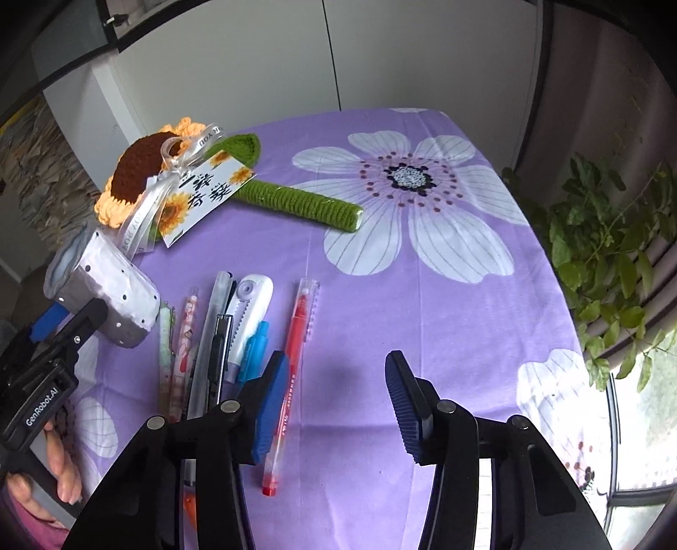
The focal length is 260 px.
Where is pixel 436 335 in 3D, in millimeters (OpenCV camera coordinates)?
(63, 29, 154)

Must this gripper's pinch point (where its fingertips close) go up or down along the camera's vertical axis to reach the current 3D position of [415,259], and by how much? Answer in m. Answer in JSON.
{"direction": "up", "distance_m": 0.059}

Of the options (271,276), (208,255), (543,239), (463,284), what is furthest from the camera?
(543,239)

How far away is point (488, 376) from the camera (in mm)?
134

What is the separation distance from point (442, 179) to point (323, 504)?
286mm

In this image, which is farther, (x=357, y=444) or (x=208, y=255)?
(x=208, y=255)

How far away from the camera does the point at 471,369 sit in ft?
0.456

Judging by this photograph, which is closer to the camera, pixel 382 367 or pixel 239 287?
pixel 382 367

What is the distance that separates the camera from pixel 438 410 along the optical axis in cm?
7.5

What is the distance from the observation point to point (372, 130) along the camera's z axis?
0.299 m

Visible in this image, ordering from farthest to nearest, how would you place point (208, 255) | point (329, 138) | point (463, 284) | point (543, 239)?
point (543, 239)
point (329, 138)
point (208, 255)
point (463, 284)

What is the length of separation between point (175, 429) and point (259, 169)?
287 millimetres

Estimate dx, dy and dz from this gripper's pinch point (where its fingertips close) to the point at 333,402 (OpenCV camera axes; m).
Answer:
(-0.003, 0.029, 0.012)

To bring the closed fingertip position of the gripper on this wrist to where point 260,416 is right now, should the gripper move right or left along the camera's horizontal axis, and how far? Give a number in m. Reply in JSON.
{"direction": "left", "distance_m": 0.025}

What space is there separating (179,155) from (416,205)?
0.939ft

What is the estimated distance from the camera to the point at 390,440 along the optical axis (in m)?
0.125

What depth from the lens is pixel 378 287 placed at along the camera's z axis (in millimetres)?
178

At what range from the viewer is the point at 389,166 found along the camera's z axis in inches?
9.68

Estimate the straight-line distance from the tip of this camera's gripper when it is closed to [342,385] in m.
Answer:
0.026

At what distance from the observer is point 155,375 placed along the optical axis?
0.159m

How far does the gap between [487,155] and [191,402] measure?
84.5 cm

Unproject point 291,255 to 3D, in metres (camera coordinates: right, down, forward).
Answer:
(-0.035, -0.026, 0.202)

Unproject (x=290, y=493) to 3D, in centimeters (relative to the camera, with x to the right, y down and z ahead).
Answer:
(-2.6, 11.6, 11.4)

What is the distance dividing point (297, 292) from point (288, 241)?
50 millimetres

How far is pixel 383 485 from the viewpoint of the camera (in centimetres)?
11.2

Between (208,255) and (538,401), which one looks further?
(208,255)

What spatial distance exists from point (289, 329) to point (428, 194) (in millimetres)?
173
